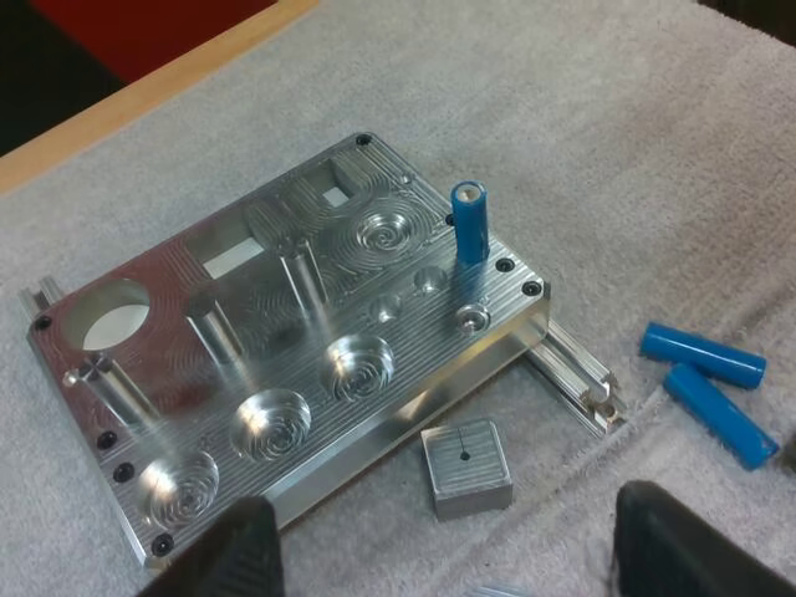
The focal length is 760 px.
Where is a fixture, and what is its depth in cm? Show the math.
Position in the image: (287, 361)
Endpoints: (96, 462), (523, 262)
Size in pixels = √((523 − 96)² + (462 − 262)²) = 472 px
True size ≈ 24.4 cm
Depth = focal length × true size / size in pixels = 760 × 24.4 / 472 = 39.3 cm
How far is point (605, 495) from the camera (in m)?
0.395
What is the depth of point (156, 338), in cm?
41.6
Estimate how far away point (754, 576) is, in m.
0.079
